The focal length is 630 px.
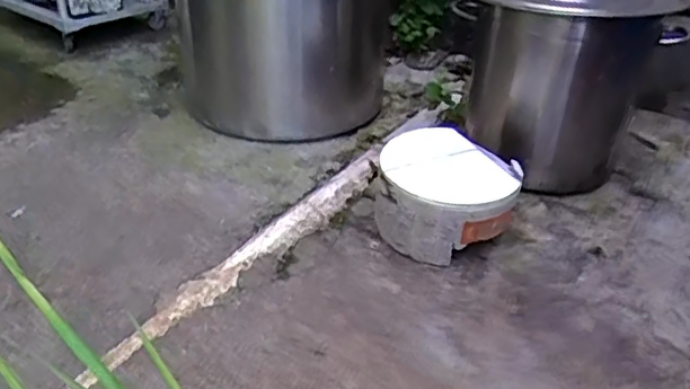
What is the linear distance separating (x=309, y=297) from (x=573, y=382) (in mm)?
490

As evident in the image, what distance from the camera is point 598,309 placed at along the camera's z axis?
4.115ft

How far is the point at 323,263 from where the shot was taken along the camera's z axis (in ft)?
4.292

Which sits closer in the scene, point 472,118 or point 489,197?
point 489,197

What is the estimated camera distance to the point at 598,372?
1102 mm

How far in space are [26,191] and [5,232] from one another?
0.747 ft

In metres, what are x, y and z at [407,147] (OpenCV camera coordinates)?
(0.136, -0.103, 1.384)

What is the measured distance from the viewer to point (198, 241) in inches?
53.24

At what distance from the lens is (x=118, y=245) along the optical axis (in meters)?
1.328

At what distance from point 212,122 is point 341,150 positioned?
38.4cm

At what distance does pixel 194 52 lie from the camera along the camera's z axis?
1750mm

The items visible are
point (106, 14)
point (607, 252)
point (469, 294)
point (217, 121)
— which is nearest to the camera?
point (469, 294)

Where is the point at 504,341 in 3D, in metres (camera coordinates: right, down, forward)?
(0.290, 0.267, 1.157)

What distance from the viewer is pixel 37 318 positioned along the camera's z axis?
3.633 feet

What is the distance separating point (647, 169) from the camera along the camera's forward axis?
1832mm

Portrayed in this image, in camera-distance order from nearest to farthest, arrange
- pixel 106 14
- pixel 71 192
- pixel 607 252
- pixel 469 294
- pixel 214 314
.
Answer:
1. pixel 214 314
2. pixel 469 294
3. pixel 607 252
4. pixel 71 192
5. pixel 106 14

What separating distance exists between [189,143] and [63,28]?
1.074 metres

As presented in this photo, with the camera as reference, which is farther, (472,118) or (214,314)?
(472,118)

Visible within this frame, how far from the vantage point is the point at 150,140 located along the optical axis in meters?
1.819

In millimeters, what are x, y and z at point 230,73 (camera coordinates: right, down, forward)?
(-316, -333, 1743)

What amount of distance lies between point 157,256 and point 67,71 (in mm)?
1417

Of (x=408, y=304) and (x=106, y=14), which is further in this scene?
(x=106, y=14)

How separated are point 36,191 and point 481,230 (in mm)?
1133
